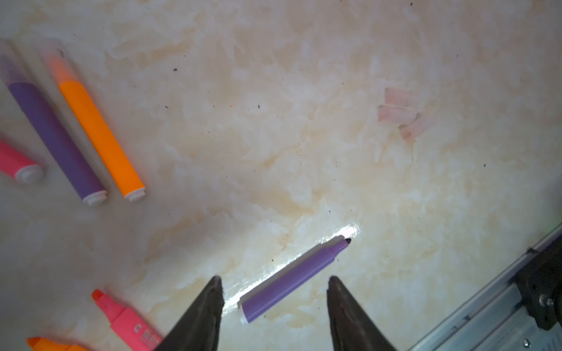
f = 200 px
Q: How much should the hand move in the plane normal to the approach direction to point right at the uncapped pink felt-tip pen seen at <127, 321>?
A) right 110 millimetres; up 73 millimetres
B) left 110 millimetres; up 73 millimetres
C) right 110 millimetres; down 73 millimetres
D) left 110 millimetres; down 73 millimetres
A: D
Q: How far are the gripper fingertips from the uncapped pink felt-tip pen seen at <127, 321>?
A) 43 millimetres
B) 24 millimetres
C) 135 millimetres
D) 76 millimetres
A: C
